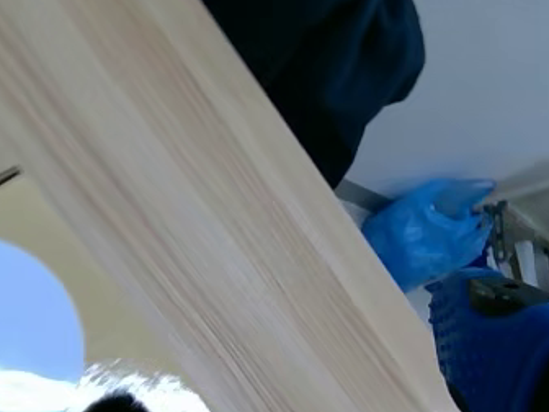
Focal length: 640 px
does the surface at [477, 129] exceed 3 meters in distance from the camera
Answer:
No.
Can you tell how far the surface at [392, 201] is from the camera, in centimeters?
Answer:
About 205.8 centimeters.
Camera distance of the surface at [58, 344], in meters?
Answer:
About 0.212 meters.
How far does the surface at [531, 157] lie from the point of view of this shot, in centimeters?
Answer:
About 195.4 centimeters.
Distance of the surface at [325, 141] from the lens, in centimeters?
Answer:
About 68.5 centimeters.
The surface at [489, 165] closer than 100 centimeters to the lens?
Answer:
No.
